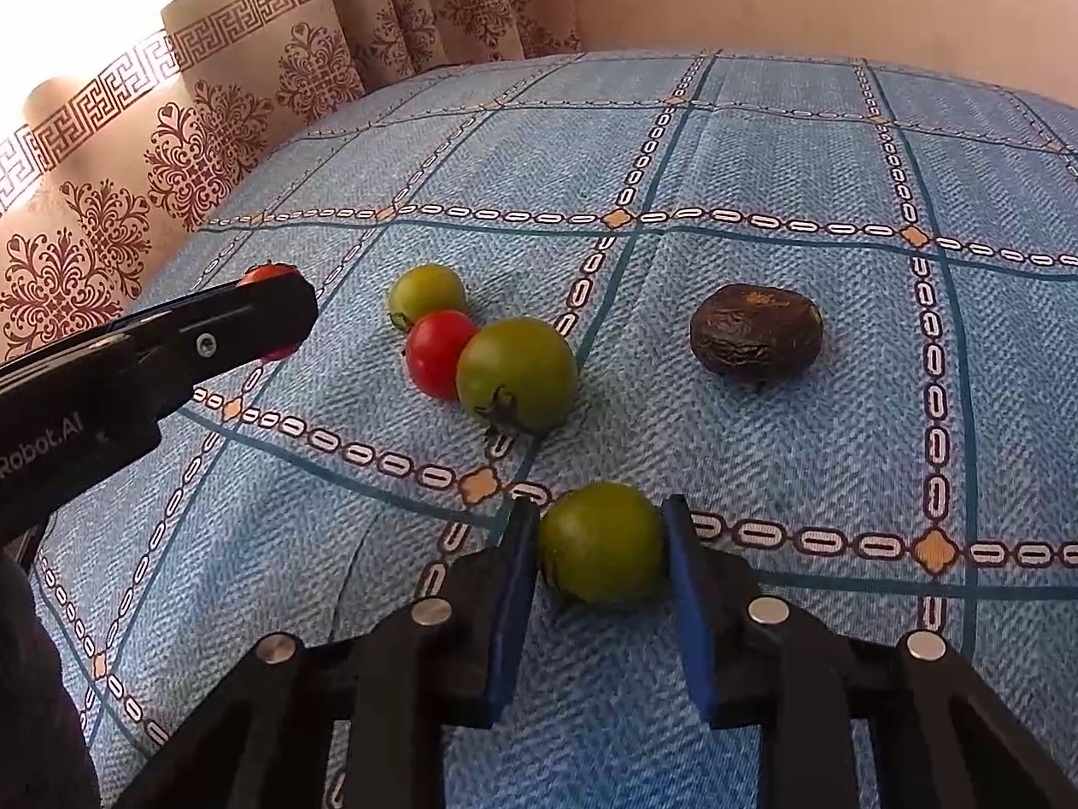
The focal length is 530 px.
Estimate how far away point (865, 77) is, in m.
0.31
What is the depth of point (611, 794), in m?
0.09
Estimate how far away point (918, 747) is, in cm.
4.7
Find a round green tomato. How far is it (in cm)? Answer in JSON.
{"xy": [517, 373], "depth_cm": 13.8}
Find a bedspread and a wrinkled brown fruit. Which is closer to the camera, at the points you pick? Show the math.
Bedspread: at (776, 173), depth ≈ 22.2 cm
Wrinkled brown fruit: at (755, 331), depth ≈ 13.5 cm
Comparison: 13.5 < 22.2
Closer to the camera: wrinkled brown fruit
